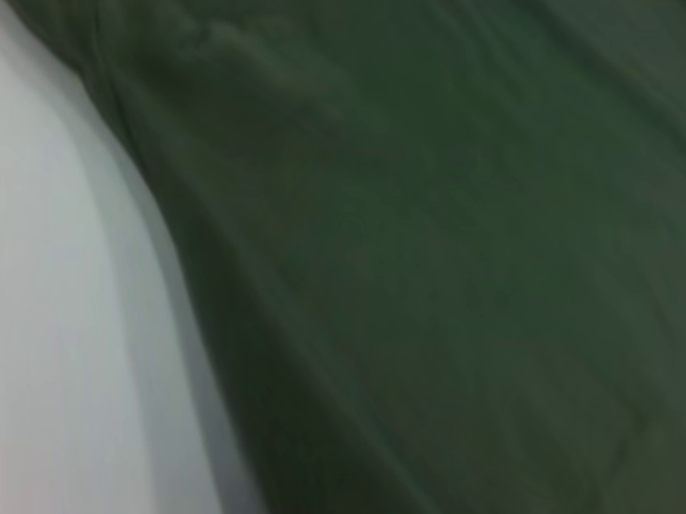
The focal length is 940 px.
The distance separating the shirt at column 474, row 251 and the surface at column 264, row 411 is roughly 0.117 m.
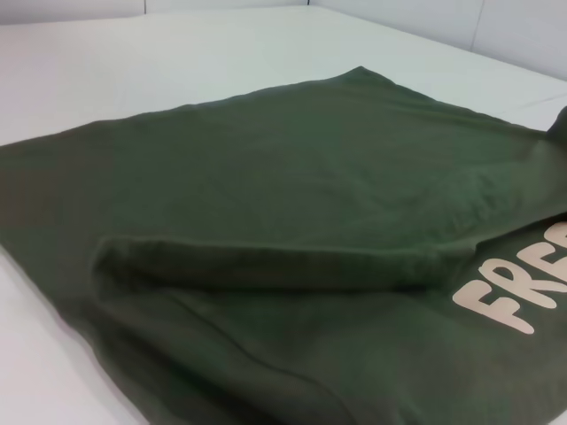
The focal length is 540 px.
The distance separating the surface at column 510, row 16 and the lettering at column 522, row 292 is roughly 0.668 m.
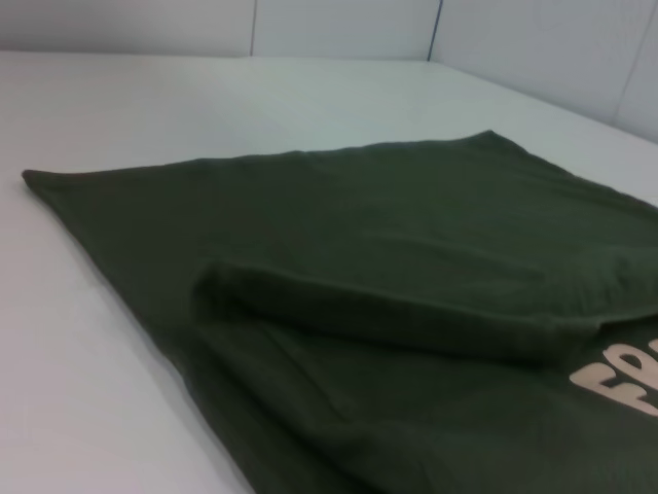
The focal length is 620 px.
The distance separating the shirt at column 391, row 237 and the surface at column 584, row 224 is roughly 0.189 m.
